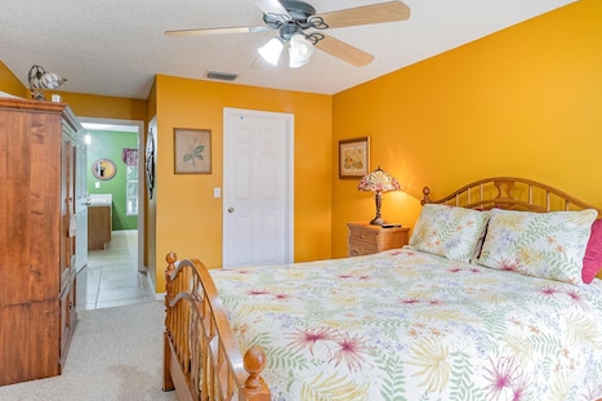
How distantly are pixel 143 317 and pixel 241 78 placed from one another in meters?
2.68

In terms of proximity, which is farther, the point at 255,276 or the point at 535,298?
the point at 255,276

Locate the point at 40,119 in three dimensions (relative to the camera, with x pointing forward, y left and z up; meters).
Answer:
(2.69, 1.72, 0.54)

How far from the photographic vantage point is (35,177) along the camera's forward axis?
2.69 meters

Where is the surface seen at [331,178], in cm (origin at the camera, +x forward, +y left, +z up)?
(530, -42, 29)

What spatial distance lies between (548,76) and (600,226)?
1091 millimetres

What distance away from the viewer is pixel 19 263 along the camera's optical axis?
8.74 ft

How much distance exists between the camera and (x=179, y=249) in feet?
14.7

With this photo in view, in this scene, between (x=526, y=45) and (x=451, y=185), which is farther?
(x=451, y=185)

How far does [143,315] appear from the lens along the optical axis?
13.1 ft

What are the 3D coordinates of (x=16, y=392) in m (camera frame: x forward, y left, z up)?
(2.57, 1.78, -1.20)

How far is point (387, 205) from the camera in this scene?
4347mm

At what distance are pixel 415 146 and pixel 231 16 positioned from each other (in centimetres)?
210

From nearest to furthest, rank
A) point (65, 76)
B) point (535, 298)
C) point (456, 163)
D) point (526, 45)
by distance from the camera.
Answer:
point (535, 298) → point (526, 45) → point (456, 163) → point (65, 76)

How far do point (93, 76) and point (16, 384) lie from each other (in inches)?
120

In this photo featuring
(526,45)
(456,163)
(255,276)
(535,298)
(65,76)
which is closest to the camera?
(535,298)

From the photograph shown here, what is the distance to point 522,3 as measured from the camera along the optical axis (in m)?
2.55

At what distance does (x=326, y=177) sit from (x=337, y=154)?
34cm

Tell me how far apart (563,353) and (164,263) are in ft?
12.0

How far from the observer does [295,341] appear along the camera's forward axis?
1.43m

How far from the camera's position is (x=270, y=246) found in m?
5.03

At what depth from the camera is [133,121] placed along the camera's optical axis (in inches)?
215

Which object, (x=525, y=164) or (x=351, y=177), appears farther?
(x=351, y=177)
